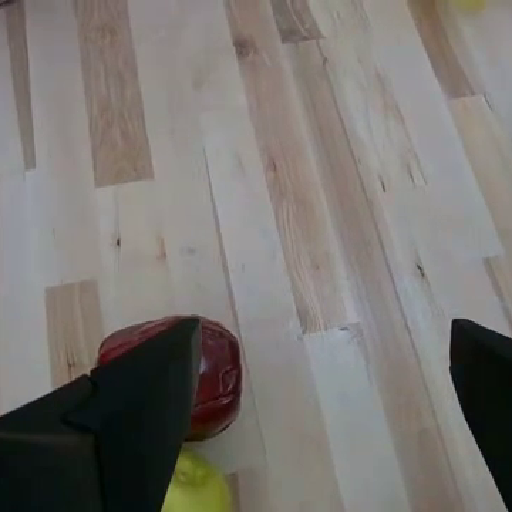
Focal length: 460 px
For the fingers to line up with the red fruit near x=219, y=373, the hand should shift 5 cm left.
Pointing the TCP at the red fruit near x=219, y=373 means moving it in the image down.
